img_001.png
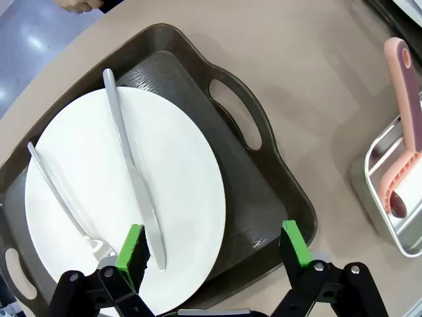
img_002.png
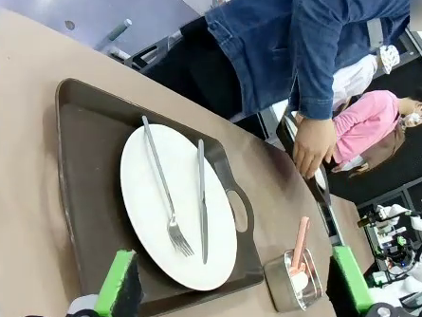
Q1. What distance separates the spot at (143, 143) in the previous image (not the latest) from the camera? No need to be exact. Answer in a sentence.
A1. The camera is 9 inches from the spot at (143, 143) in the previous image (not the latest).

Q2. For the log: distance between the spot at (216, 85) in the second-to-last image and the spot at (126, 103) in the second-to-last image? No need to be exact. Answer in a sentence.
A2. It's about 4 inches.

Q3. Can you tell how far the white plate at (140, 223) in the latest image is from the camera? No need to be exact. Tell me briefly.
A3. Close to 16 inches.

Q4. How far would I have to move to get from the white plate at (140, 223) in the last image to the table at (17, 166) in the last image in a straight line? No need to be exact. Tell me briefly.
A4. roughly 6 inches

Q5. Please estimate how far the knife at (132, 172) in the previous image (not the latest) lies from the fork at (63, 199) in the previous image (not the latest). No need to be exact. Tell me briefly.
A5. Approximately 4 inches.

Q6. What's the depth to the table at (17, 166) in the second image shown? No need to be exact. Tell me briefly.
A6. Depth: 12 inches.

